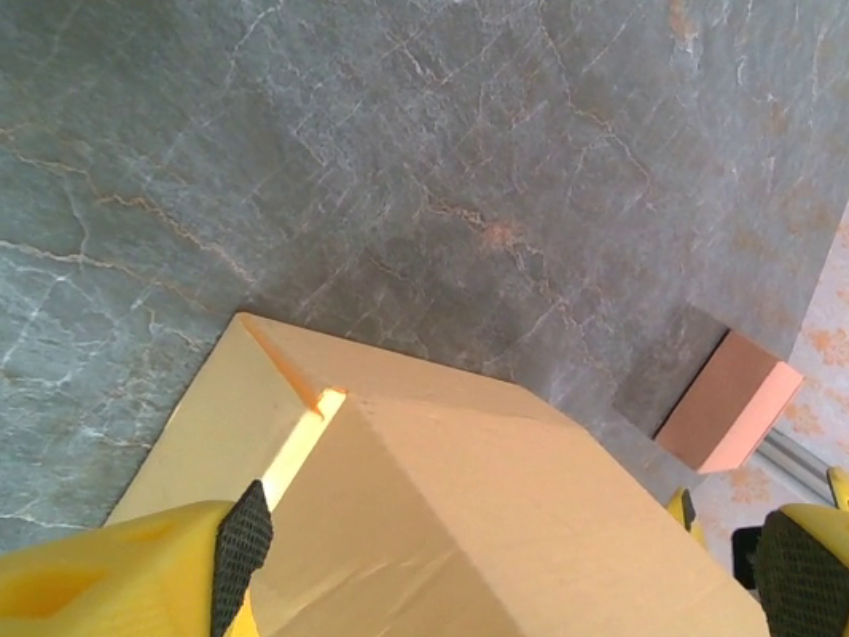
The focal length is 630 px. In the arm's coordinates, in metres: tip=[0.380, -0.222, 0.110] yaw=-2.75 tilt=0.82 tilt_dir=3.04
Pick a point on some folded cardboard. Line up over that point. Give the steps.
Folded cardboard: at (475, 539)
Spot straight below the gripper: (217, 235)
Offset right in the picture ≈ 0.002 m
Offset up in the picture ≈ -0.027 m
Picture right, in the arm's axes = (cos(yaw), sin(yaw)) = (cos(-2.75), sin(-2.75)) = (-0.924, -0.382)
Picture up, in the arm's axes = (-sin(yaw), cos(yaw)) = (0.382, -0.924)
Move = offset right × picture right + offset up × picture up = 0.002 × (-0.924, -0.382) + (-0.027) × (0.382, -0.924) = (-0.012, 0.024) m
Goal = tip + move = (0.380, -0.222) + (-0.012, 0.024) = (0.368, -0.198) m
Length of the move = √((-0.012)² + 0.024²) = 0.027 m
Already lined up (within 0.02 m)? 0.027 ≥ 0.02, so no
